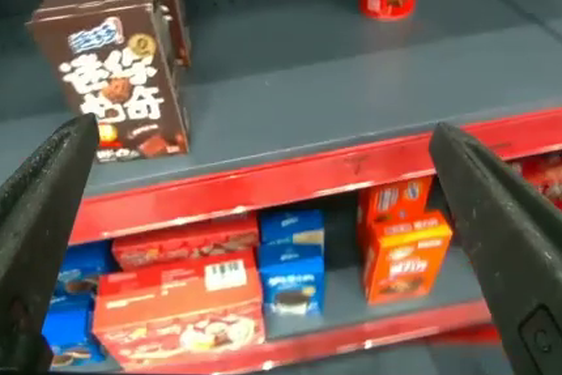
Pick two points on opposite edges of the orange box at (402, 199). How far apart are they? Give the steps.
Physical size: about 10.5 cm
Edges: (360, 208), (428, 195)
Size in the image = sqrt((428 - 360)^2 + (208 - 195)^2) = 69 px
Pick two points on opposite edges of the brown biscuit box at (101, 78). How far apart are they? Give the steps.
Physical size: about 8.9 cm
Edges: (63, 89), (171, 58)
Size in the image = sqrt((171 - 63)^2 + (89 - 58)^2) = 112 px
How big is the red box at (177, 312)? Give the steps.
Physical size: about 21.9 cm
Edges: (95, 326), (261, 299)
Size in the image = sqrt((261 - 95)^2 + (326 - 299)^2) = 168 px
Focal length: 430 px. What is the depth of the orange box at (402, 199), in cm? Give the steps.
Distance = focal length * physical size / size in the image = 430 * 10.5 / 69 = 65.4 cm
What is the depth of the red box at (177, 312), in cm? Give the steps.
Distance = focal length * physical size / size in the image = 430 * 21.9 / 168 = 56.1 cm
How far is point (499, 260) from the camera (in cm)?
9.0
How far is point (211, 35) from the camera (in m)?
0.530
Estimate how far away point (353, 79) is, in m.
0.440
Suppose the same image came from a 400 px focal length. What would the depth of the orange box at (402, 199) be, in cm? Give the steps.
Distance = focal length * physical size / size in the image = 400 * 10.5 / 69 = 60.9 cm
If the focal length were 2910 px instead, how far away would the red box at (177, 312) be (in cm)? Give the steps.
Distance = focal length * physical size / size in the image = 2910 * 21.9 / 168 = 379.3 cm
